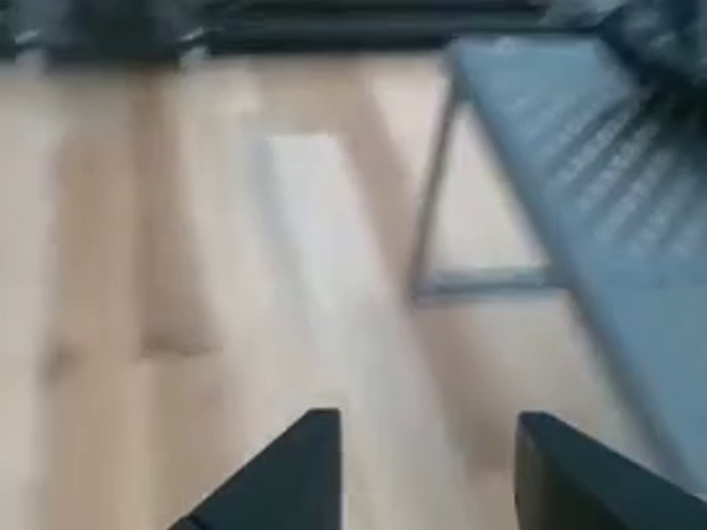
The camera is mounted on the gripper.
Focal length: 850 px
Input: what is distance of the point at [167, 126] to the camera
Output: 54.8cm
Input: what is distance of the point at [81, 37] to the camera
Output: 59.1cm
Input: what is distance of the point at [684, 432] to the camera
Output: 21.8cm
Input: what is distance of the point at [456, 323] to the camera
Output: 43.8cm
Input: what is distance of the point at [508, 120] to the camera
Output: 32.5cm
